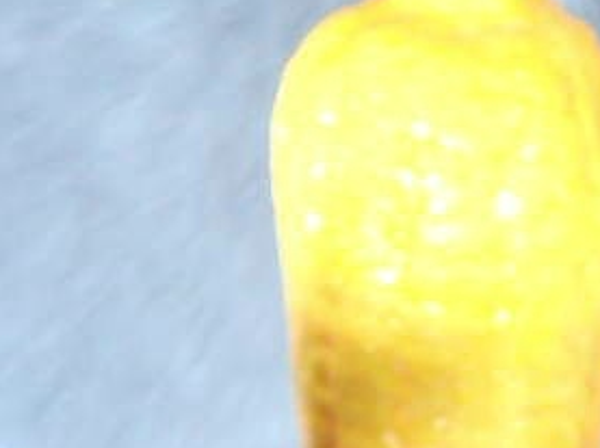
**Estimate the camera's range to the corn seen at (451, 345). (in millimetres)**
about 94 mm

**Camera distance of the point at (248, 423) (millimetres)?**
about 243 mm

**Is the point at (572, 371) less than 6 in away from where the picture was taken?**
yes

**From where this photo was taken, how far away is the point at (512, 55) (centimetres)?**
about 9.3 cm

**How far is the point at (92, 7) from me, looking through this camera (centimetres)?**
about 23.0 cm

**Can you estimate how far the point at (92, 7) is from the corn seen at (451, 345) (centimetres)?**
about 16.0 cm

